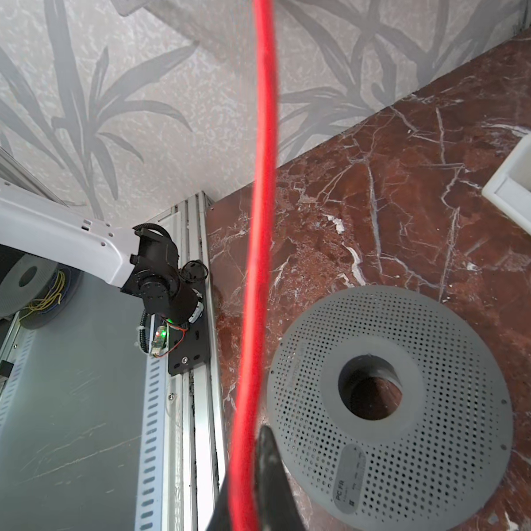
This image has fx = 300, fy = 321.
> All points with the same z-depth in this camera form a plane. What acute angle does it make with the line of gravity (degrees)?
46 degrees
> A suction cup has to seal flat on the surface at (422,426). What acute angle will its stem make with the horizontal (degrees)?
88 degrees
